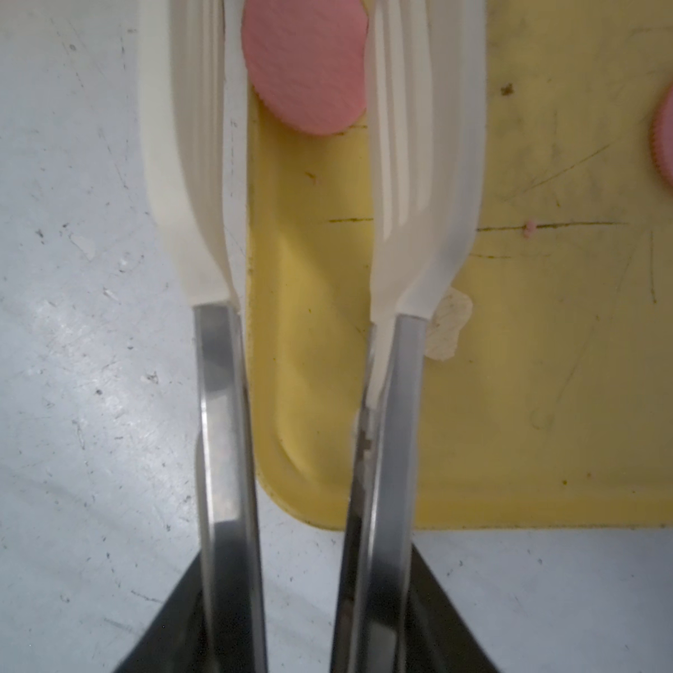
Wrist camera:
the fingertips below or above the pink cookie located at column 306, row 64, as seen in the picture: below
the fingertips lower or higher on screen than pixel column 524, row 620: higher
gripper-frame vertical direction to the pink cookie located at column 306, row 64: up
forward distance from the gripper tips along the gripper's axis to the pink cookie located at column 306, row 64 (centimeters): 6.5
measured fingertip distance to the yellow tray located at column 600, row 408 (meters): 0.121
